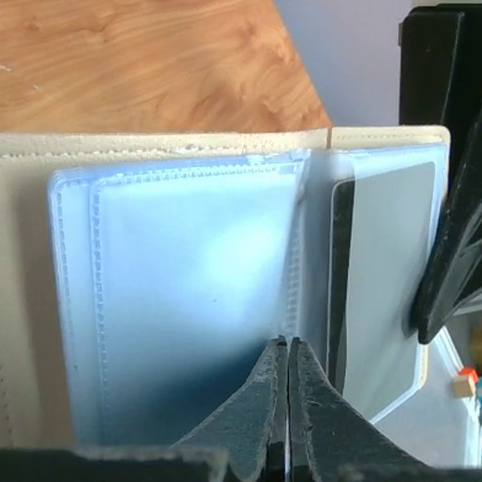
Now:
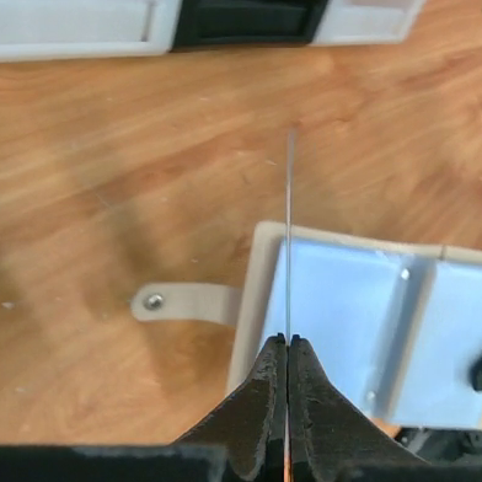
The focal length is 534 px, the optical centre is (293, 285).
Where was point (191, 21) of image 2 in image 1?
out of view
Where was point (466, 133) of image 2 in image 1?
[240, 57]
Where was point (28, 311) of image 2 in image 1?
out of view
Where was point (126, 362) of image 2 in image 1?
out of view
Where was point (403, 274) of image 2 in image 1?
moved
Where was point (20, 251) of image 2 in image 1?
out of view
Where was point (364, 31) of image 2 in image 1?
out of view
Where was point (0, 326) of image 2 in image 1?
out of view
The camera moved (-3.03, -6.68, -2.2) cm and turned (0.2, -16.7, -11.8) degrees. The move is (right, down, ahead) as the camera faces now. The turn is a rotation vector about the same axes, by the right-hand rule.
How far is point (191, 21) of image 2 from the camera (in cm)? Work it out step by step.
Same point in image 1: out of view, so can't triangulate
Estimated depth ≈ 28.2 cm
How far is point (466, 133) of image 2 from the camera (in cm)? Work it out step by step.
Same point in image 1: (240, 57)
Lens distortion: small
Corrected for the turn = (240, 57) rotated by (-0.2, 16.7, 11.8) degrees = (445, 63)
Parallax in y = 63 − 133 = -70 px
Pixels from centre = 63 − 285 = -222 px
Depth = (focal length × move down − pixels from centre × move ahead) / parallax = (534 × (-6.68) − (-222) × (-2.2)) / (-70) = (-3567.12 − 488.4) / (-70) = -4055.52 / (-70) = 57.9 cm
